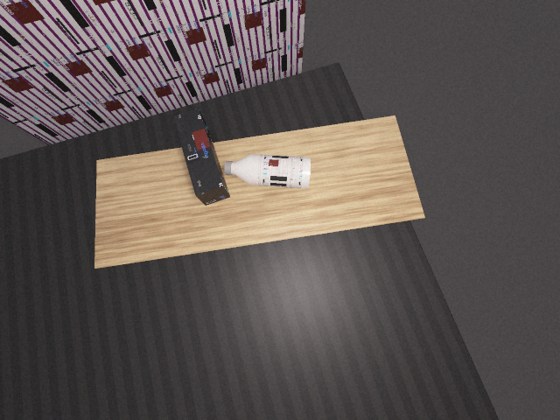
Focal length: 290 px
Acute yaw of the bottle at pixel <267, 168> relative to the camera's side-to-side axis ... 5 deg
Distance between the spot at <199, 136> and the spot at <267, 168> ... 15.4 centimeters
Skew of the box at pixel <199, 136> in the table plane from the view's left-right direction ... 71 deg
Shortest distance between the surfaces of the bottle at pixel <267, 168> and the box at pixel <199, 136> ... 0.7 centimeters
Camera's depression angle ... 74 deg
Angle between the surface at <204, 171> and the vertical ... 90 deg
